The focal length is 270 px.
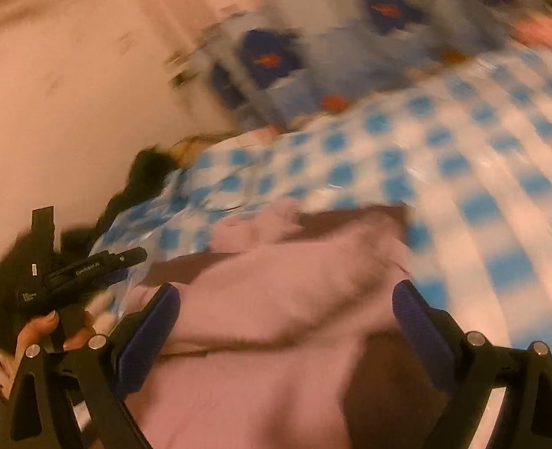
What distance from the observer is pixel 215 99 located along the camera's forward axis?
3.394 ft

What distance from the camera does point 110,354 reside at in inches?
2.65

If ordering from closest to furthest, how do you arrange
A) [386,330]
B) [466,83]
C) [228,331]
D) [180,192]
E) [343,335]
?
[386,330]
[343,335]
[228,331]
[466,83]
[180,192]

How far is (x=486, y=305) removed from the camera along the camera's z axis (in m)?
0.210

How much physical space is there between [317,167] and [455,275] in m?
0.405

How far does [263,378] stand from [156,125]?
1.234m

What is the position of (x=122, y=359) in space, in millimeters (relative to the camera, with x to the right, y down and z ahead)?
(-49, 44, 67)

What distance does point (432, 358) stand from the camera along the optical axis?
0.073 meters

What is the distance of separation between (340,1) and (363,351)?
35.31 inches

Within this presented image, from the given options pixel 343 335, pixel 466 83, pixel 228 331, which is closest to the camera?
pixel 343 335

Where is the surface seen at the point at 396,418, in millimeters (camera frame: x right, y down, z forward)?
(101, 170, 167)

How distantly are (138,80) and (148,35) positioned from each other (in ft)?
0.761

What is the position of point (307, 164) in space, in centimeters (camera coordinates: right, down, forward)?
(7.5, -14.5, 62.9)

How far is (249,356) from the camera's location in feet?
1.060

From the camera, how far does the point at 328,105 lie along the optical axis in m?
0.830

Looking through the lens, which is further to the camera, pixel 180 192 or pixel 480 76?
pixel 180 192

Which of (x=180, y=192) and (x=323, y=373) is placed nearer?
(x=323, y=373)

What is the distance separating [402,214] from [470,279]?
0.161 metres

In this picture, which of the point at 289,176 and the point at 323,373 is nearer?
the point at 323,373

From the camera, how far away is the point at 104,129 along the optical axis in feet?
3.004

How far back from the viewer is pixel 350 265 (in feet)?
1.117

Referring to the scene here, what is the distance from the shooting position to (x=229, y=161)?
0.743 metres

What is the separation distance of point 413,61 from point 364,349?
0.874 m
